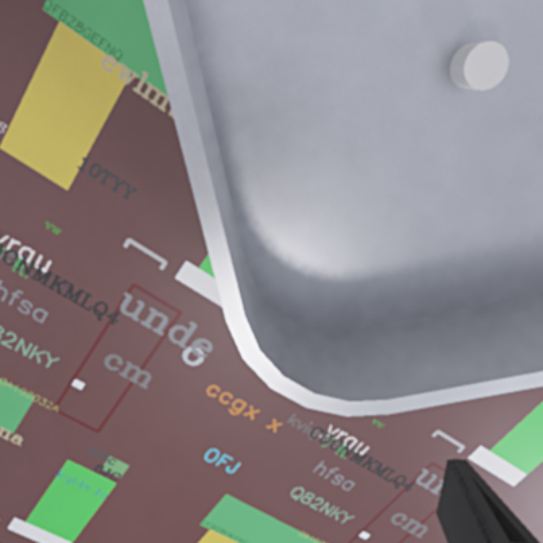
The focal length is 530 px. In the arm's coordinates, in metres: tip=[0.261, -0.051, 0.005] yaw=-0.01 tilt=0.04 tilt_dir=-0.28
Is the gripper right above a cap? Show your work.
Cap: pixel (478, 65)
Going straight down, the gripper lands at: (226, 292)
Offset right in the image ≈ 0.104 m
Offset up in the image ≈ 0.083 m
Image right, in the arm's axes = (cos(yaw), sin(yaw)) = (cos(-0.01), sin(-0.01)) = (1.000, -0.010)
Image up, in the arm's axes = (-sin(yaw), cos(yaw)) = (0.010, 1.000)
Move = offset right × image right + offset up × image up = 0.104 × (1.000, -0.010) + 0.083 × (0.010, 1.000) = (0.105, 0.082) m
New position = tip + move = (0.261, -0.051) + (0.105, 0.082) = (0.366, 0.031) m
Distance to move = √(0.105² + 0.082²) = 0.133 m
Lined up (within 0.02 m)? 0.133 ≥ 0.02, so no
